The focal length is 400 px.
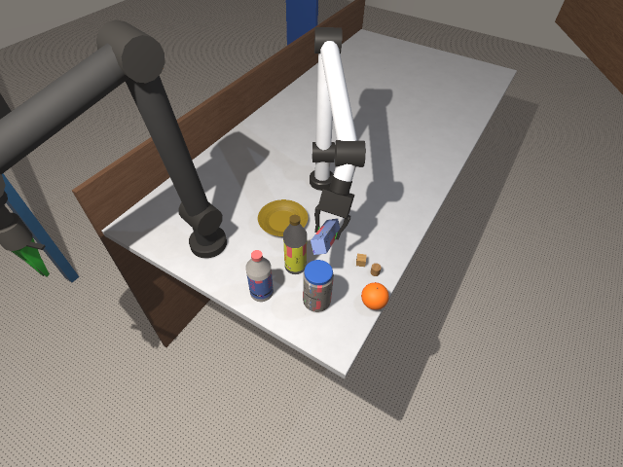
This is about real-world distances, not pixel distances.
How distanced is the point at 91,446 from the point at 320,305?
134.3 cm

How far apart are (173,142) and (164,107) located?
0.091 m

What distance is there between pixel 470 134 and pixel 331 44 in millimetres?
883

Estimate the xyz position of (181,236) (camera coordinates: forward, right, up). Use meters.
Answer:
(1.332, -0.434, -0.011)

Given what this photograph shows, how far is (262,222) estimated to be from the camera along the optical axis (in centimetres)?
136.1

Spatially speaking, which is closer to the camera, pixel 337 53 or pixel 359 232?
pixel 337 53

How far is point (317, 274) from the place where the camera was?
1.057 m

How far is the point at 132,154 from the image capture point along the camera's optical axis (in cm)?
132.5

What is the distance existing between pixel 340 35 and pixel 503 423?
176.1cm

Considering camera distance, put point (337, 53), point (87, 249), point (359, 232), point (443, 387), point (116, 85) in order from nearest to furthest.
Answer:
point (116, 85) < point (337, 53) < point (359, 232) < point (443, 387) < point (87, 249)

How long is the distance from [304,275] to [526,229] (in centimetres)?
207.4

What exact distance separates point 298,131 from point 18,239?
1.163 metres

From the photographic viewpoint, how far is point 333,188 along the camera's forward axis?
1.106 meters

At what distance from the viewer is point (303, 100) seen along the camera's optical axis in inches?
74.70

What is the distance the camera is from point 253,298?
3.848 feet

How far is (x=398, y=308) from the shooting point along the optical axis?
218.3 cm

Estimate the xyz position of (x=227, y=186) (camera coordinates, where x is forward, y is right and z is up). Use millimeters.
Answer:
(1498, -316, 177)

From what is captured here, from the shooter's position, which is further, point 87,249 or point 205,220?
point 87,249

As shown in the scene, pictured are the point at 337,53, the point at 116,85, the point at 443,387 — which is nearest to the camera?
the point at 116,85

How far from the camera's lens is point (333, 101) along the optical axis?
110.8 centimetres

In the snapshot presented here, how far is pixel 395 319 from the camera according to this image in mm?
2139

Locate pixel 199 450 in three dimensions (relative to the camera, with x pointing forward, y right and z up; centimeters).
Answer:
(170.9, -48.2, -93.2)
